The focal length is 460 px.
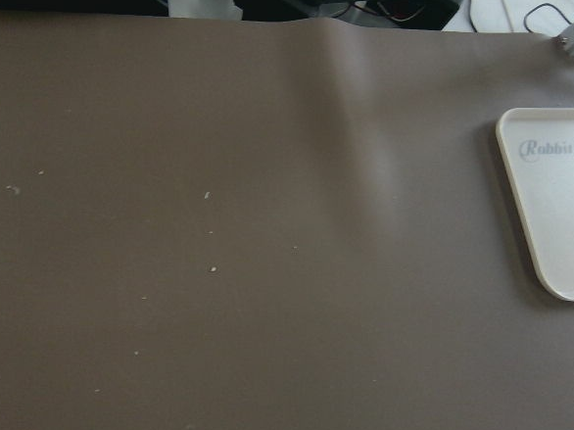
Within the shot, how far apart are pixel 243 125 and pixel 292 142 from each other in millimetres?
52

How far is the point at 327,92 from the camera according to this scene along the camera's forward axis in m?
0.490

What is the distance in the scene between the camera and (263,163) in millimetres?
451

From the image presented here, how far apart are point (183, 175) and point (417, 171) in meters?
0.243

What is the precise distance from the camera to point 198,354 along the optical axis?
0.387 metres

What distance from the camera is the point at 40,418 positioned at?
0.350 meters

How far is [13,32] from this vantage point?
17.28 inches

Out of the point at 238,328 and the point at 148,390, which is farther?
the point at 238,328

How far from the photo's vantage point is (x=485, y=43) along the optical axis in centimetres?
55.8

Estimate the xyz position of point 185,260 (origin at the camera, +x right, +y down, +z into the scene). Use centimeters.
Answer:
(-9.1, 4.0, 40.8)

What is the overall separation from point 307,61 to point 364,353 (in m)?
0.307

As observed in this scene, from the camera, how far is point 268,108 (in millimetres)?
470

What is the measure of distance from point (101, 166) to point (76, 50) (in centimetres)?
12.6

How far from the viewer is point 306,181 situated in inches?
17.92

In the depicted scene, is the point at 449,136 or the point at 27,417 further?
the point at 449,136

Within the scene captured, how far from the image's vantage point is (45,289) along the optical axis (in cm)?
37.8

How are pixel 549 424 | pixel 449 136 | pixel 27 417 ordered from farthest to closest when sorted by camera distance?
pixel 449 136
pixel 549 424
pixel 27 417

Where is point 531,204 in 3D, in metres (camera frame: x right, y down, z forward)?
(0.268, -0.012, 0.501)

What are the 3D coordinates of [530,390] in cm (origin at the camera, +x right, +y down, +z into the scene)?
(23.4, 16.9, 43.8)

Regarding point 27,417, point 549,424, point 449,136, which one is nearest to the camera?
point 27,417

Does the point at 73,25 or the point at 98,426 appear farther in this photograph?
the point at 73,25

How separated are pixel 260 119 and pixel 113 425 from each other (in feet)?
1.005

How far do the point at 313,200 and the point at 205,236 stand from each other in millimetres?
112
